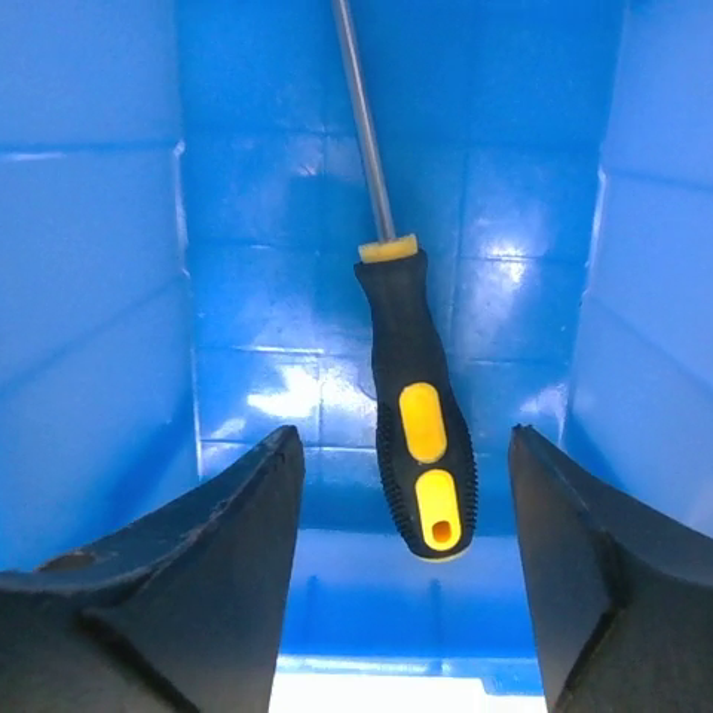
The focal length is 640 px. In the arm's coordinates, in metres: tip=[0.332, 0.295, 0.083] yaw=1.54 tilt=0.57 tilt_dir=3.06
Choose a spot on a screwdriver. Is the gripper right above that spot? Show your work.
Screwdriver: pixel (419, 446)
Spot straight below the gripper: (404, 381)
Offset right in the image ≈ 0.005 m
Offset up in the image ≈ -0.018 m
Image right, in the arm's axes = (cos(yaw), sin(yaw)) = (cos(1.54), sin(1.54)) = (0.031, 1.000)
Image up, in the arm's axes = (-sin(yaw), cos(yaw)) = (-1.000, 0.031)
Move = offset right × image right + offset up × image up = 0.005 × (0.031, 1.000) + (-0.018) × (-1.000, 0.031) = (0.018, 0.004) m
Target = tip + move = (0.332, 0.295) + (0.018, 0.004) = (0.350, 0.299) m
Distance to move = √(0.018² + 0.004²) = 0.018 m
Lined up (within 0.02 m)? 0.018 < 0.02, so yes
